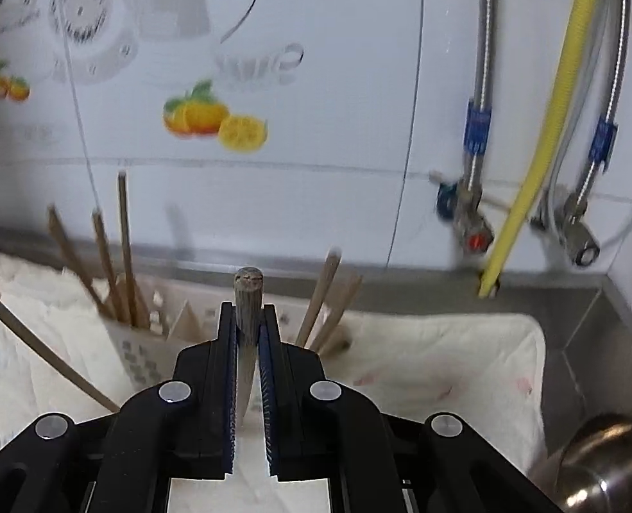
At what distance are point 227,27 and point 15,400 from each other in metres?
0.472

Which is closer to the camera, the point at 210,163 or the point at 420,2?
the point at 420,2

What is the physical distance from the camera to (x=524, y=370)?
44.2 cm

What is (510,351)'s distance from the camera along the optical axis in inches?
17.59

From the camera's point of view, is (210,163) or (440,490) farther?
(210,163)

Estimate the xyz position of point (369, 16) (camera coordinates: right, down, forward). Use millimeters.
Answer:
(52, -193, 279)

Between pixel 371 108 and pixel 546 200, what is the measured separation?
8.35 inches

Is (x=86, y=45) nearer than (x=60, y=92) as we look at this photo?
Yes

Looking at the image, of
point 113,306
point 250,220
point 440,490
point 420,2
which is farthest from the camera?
point 250,220

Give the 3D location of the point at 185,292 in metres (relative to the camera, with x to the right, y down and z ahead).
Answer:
(-0.120, 0.035, 0.352)

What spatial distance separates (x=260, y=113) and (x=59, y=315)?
1.236ft

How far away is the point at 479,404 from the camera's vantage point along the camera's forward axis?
420mm

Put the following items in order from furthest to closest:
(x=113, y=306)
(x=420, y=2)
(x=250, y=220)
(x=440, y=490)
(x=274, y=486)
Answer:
1. (x=250, y=220)
2. (x=274, y=486)
3. (x=113, y=306)
4. (x=420, y=2)
5. (x=440, y=490)

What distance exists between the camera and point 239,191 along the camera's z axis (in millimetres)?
386

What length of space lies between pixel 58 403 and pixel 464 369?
0.480m

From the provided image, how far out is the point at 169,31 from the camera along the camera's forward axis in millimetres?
285

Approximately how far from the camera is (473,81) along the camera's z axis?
1.011 ft

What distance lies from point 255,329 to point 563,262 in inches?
17.99

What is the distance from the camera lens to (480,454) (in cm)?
6.6

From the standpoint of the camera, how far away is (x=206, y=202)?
1.299 ft

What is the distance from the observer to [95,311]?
1.441 ft

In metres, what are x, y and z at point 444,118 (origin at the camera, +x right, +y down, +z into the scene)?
(0.122, -0.120, 0.332)

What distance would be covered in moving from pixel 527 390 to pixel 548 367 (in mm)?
71
